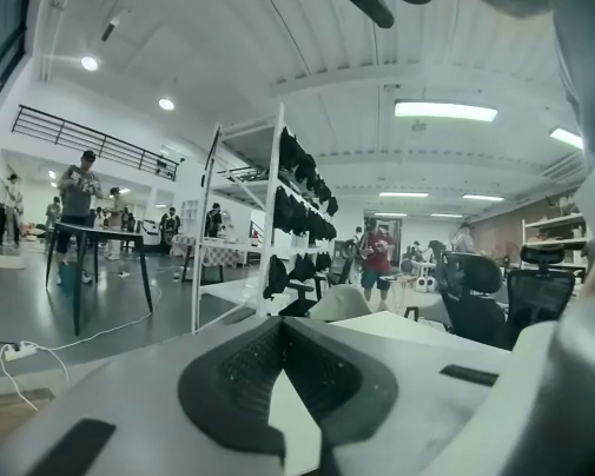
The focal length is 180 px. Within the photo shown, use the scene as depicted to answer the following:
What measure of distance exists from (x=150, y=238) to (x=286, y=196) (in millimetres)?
5939

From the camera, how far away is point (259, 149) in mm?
1417

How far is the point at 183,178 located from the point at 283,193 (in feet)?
21.66

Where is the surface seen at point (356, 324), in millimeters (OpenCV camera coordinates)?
(253, 368, 707)

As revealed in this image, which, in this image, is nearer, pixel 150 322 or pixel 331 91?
pixel 150 322

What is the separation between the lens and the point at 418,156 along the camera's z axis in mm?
2926

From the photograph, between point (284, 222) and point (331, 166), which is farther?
point (331, 166)

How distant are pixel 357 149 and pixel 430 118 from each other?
1.41m

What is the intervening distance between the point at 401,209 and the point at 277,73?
509.7 centimetres

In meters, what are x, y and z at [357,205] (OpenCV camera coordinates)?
(1.803, -0.958, 5.167)

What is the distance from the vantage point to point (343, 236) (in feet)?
17.35

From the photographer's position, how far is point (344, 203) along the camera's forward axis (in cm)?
526.4

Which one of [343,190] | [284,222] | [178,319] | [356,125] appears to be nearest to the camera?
[284,222]

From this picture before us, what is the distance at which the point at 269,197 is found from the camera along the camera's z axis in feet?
3.23

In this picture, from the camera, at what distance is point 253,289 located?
1.50 meters

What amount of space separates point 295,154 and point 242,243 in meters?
0.69

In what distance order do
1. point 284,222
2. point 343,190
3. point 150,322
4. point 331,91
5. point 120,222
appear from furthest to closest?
point 343,190 → point 120,222 → point 331,91 → point 150,322 → point 284,222

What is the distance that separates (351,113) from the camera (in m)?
2.15

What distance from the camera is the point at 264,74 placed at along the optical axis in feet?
5.12

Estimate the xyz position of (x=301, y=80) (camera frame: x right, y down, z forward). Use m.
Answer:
(0.074, -1.763, 1.594)

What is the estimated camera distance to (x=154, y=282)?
221.8 cm

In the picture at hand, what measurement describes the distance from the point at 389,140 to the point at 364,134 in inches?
18.67

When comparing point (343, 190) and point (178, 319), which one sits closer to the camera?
point (178, 319)
